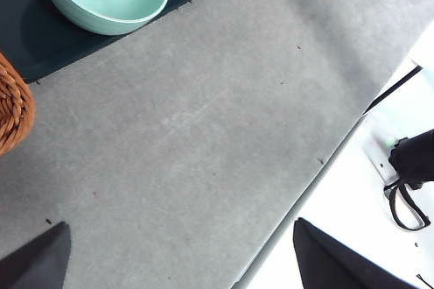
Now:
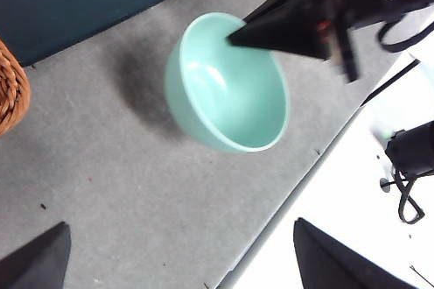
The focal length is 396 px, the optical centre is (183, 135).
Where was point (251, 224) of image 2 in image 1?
[256, 235]
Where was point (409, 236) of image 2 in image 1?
[416, 245]
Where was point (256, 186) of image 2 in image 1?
[260, 196]
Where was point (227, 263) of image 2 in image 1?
[233, 275]
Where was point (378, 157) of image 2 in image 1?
[381, 165]
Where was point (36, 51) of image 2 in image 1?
[40, 67]
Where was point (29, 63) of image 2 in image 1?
[34, 79]
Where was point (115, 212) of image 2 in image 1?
[119, 225]
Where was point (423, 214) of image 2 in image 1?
[428, 222]
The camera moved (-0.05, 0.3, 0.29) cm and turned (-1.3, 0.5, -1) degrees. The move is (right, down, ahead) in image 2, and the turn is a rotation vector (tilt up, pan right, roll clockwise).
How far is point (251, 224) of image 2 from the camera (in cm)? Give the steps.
Same point in image 1: (256, 235)
Lens distortion: small
With the camera's turn undone = (256, 235) rotated by (1.3, -0.5, 1) degrees = (250, 227)
Shift in y = 227 - 224 = 3 px, too small to triangulate
Depth ~ 40.1 cm
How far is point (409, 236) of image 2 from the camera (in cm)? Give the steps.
Same point in image 1: (416, 245)
Lens distortion: small
With the camera's turn undone = (416, 245) rotated by (1.3, -0.5, 1) degrees = (408, 239)
Shift in y = 239 - 236 = 3 px, too small to triangulate
Depth ~ 50.7 cm
